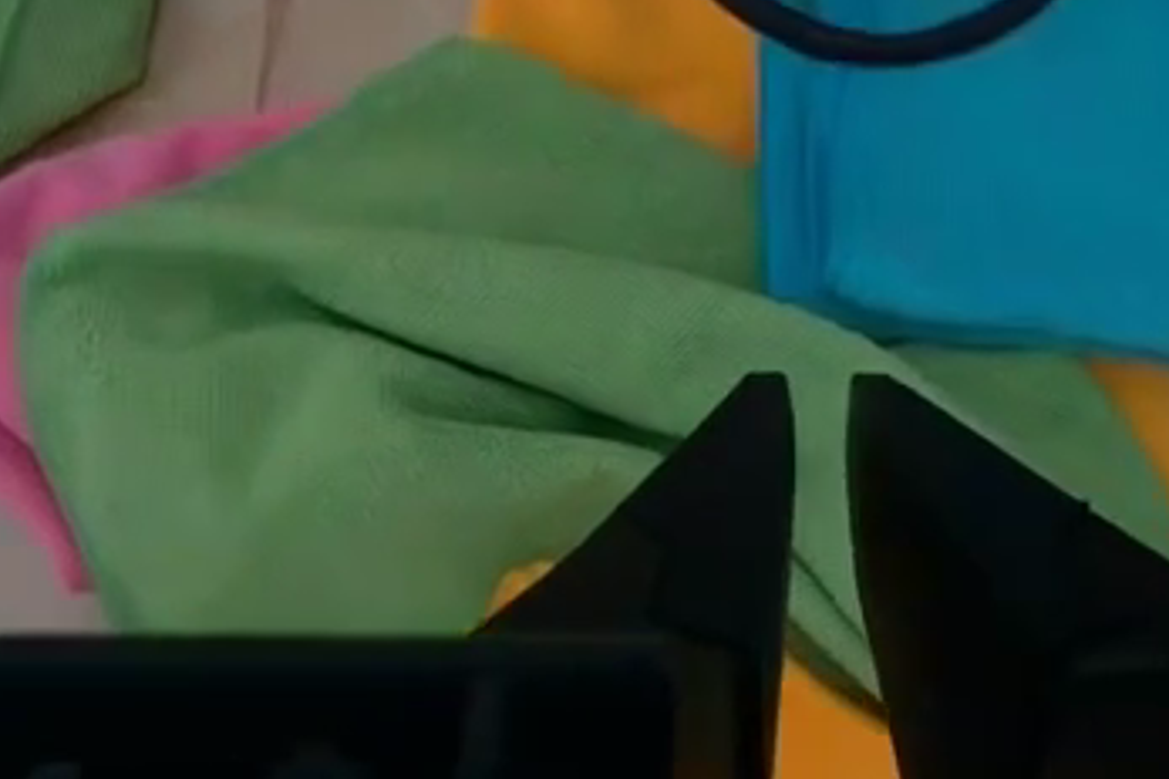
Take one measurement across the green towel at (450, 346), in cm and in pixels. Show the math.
True size ~ 27.8 cm
Edges: (22, 313), (1106, 398)
Size in the image = sqrt((1106 - 22)**2 + (398 - 313)**2) = 1087 px
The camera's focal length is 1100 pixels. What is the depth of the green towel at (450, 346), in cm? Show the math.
Depth = focal length * true size / size in the image = 1100 * 27.8 / 1087 = 28.1 cm
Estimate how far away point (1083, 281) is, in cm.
30.4
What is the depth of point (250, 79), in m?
0.338
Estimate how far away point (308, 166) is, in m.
0.305
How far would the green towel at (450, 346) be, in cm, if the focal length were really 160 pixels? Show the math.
Depth = focal length * true size / size in the image = 160 * 27.8 / 1087 = 4.1 cm
